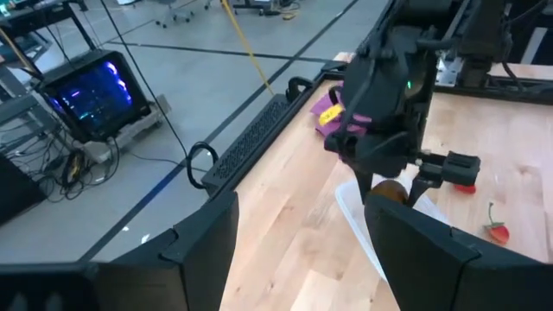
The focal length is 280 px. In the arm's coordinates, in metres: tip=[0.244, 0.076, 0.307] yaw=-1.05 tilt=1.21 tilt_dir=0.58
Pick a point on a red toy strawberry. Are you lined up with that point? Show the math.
Red toy strawberry: at (498, 231)
Where the gripper would land if lowered vertically: below the picture
Offset right in the picture: about 0.262 m
Offset up in the picture: about 0.162 m
Picture right, in the arm's axes = (cos(yaw), sin(yaw)) = (cos(-1.05), sin(-1.05)) = (0.498, -0.867)
Picture up, in the arm's axes = (-sin(yaw), cos(yaw)) = (0.867, 0.498)
Move = offset right * picture right + offset up * picture up = 0.262 * (0.498, -0.867) + 0.162 * (0.867, 0.498) = (0.271, -0.146) m
New position = tip + move = (0.244, 0.076) + (0.271, -0.146) = (0.515, -0.070) m
Distance to move = sqrt(0.271^2 + (-0.146)^2) = 0.308 m
Lined up (within 0.02 m)? 0.308 >= 0.02, so no
